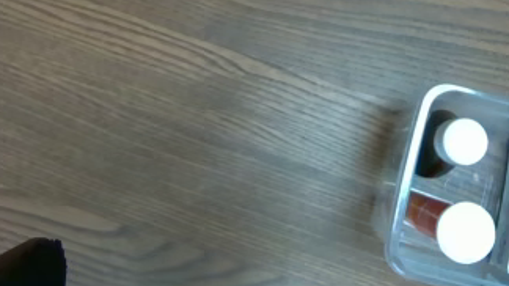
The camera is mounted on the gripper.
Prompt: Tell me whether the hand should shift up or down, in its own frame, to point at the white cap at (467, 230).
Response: Down.

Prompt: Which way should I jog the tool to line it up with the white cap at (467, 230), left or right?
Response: Right.

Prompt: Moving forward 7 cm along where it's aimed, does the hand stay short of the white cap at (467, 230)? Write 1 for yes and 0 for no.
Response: 1

